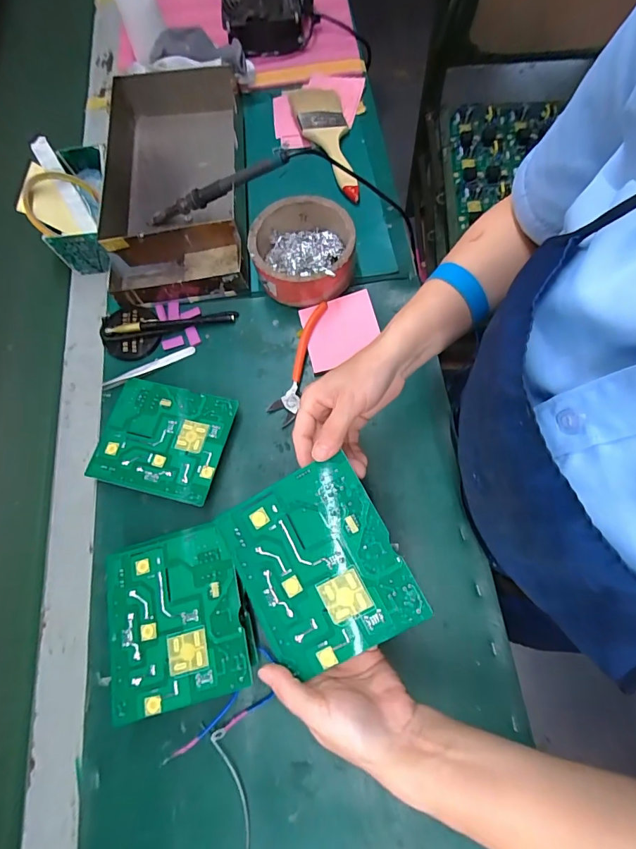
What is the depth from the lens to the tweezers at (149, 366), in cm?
48.0
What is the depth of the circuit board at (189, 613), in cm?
35.7
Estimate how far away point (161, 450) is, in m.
0.43
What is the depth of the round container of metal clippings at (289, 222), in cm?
49.2
